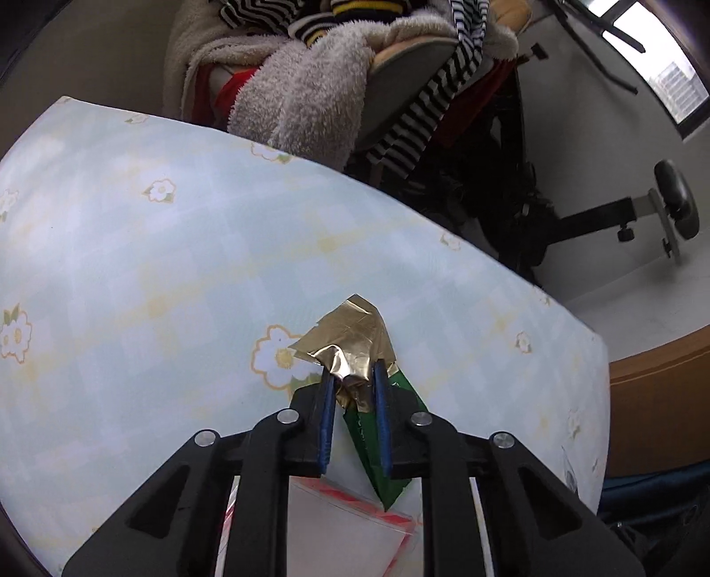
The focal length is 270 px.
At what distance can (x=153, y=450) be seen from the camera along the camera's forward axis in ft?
0.294

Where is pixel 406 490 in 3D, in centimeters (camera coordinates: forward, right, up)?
(12.7, 3.1, -11.4)

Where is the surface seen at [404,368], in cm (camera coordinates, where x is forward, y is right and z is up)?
(15.6, 3.0, -4.3)

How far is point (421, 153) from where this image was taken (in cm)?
37.0

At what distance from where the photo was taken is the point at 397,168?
1.247 ft

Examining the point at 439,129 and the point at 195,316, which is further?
the point at 439,129

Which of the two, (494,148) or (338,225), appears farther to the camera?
(494,148)

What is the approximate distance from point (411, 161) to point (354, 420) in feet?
1.230

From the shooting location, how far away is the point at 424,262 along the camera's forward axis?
7.51 inches

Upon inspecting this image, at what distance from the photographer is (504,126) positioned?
1.827 feet

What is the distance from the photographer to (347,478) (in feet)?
0.394

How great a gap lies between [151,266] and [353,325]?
0.380 feet

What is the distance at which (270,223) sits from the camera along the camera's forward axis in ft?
0.512

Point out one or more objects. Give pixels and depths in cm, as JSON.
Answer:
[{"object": "crumpled green-and-gold foil wrapper", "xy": [350, 337], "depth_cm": 12.8}]

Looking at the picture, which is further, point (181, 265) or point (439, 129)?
point (439, 129)

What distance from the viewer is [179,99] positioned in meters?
0.331

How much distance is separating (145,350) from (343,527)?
138 mm

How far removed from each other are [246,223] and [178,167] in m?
0.072
